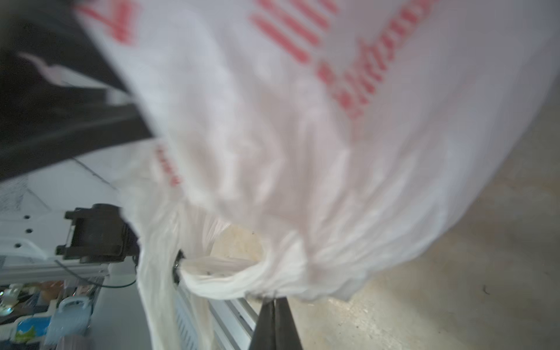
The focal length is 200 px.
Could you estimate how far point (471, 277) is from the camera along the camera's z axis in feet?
0.42

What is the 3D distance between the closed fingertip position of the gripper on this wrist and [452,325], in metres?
0.13

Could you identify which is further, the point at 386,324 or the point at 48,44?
the point at 386,324

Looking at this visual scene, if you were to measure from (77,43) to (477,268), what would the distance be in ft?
0.69

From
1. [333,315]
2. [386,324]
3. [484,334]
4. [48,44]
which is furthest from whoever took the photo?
[333,315]

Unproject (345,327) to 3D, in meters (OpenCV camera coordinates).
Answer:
(0.061, 0.116, 0.171)

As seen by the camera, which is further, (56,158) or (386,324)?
(386,324)

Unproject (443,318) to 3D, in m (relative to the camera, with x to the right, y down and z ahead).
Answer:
(0.115, 0.085, 0.134)

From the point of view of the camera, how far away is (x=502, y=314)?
0.389 feet

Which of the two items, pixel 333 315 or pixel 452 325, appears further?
pixel 333 315

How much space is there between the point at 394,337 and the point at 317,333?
66 mm

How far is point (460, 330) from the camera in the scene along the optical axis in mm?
128

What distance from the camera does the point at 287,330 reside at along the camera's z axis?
0.224ft

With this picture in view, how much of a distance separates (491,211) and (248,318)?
0.25 meters

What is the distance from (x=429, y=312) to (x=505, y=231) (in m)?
0.07

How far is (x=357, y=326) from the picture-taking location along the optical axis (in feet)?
0.55

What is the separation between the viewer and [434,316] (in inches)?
5.40

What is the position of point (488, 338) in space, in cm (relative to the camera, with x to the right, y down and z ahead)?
(13.1, 8.8, 12.0)

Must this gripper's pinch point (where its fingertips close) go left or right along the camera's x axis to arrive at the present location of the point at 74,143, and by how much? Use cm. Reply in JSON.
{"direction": "left", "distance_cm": 5.8}

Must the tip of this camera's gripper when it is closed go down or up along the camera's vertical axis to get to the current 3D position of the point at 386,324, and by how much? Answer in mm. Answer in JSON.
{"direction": "down", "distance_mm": 51}

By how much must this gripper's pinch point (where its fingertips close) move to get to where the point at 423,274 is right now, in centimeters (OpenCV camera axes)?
(10.8, 1.1, 5.0)

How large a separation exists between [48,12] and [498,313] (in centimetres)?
22.4

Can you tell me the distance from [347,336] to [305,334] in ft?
0.14

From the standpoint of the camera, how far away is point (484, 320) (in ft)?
0.40

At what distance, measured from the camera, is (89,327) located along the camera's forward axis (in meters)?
0.60

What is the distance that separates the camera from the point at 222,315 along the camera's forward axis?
265 mm

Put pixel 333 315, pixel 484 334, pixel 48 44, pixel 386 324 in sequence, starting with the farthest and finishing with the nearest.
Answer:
pixel 333 315 → pixel 386 324 → pixel 484 334 → pixel 48 44
